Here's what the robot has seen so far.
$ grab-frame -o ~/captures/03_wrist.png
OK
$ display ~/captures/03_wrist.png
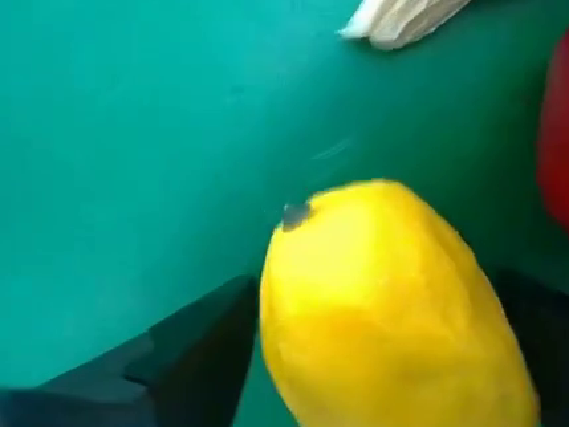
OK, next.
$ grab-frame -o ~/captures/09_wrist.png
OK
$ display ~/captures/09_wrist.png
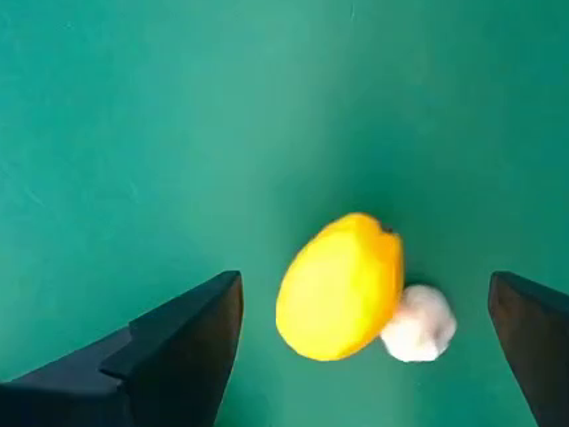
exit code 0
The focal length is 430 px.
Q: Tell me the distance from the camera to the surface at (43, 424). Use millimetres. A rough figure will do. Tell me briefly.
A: The depth at the surface at (43, 424) is 45 millimetres.
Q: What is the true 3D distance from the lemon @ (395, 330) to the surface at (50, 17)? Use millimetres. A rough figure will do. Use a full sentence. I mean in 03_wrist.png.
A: The lemon @ (395, 330) and the surface at (50, 17) sit about 111 millimetres from each other.
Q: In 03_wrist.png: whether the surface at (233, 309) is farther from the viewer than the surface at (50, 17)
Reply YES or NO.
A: NO
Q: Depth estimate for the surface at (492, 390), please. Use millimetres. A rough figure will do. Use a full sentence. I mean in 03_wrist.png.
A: Along the camera's viewing axis, the surface at (492, 390) is 74 millimetres out.
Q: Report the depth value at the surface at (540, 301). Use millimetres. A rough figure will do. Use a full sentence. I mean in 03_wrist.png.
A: The camera sees the surface at (540, 301) at a depth of 79 millimetres.
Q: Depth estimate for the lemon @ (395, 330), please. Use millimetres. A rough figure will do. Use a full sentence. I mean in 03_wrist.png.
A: The estimated depth of the lemon @ (395, 330) from the camera is 75 millimetres.
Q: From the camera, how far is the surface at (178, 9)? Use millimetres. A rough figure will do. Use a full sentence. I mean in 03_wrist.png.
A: The z-distance from the camera to the surface at (178, 9) is 106 millimetres.
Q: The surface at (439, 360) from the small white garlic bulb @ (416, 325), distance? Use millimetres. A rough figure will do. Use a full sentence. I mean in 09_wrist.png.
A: The surface at (439, 360) and the small white garlic bulb @ (416, 325) sit about 42 millimetres from each other.
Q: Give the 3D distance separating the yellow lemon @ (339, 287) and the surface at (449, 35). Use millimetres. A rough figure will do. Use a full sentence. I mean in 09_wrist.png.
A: The direct distance between the yellow lemon @ (339, 287) and the surface at (449, 35) works out to 122 millimetres.
